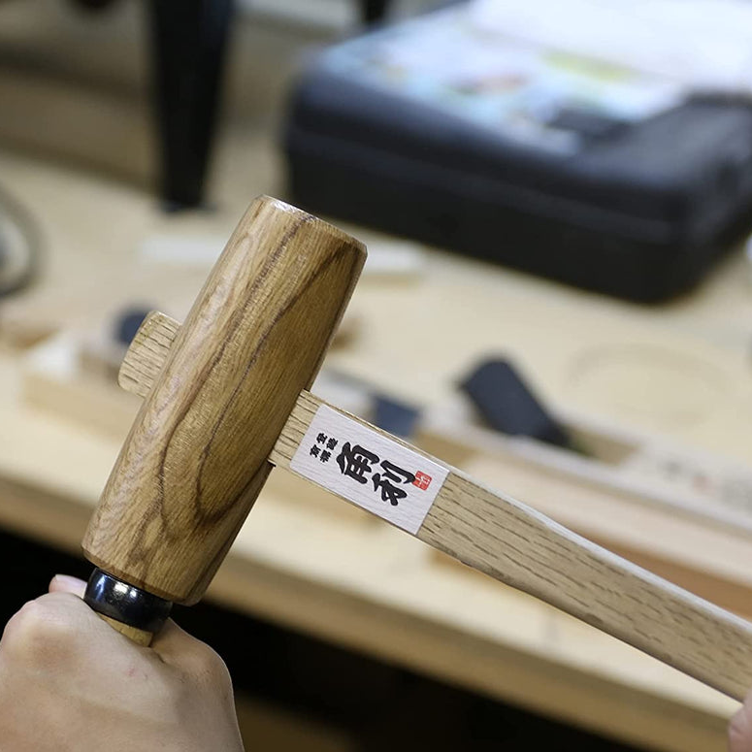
### please estimate depth for the mallet head
1. 1108mm
2. 745mm
2. 745mm

### Does the paper label on handle surpass 60mm in width?
1. No
2. Yes
1. No

### size check: the paper label on handle or the mallet head, which wins?
1. the paper label on handle
2. the mallet head
2. the mallet head

### Where along the depth axis is the black carrying case, counting from the camera?
1. 1332mm
2. 659mm
3. 161mm
4. 326mm
1. 1332mm

### Tell me the distance between the camera and the paper label on handle.
1. 754mm
2. 518mm
3. 1098mm
1. 754mm

